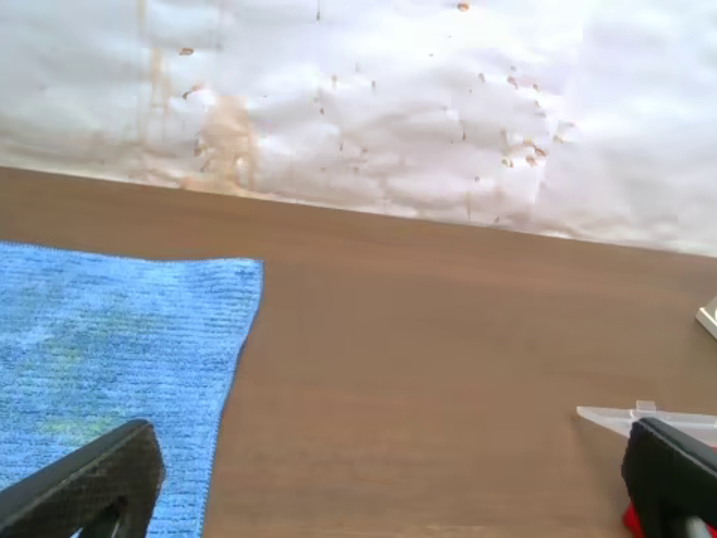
the blue cloth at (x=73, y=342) distance from lens: 33.9 centimetres
L/R of the blue cloth w.r.t. gripper: left
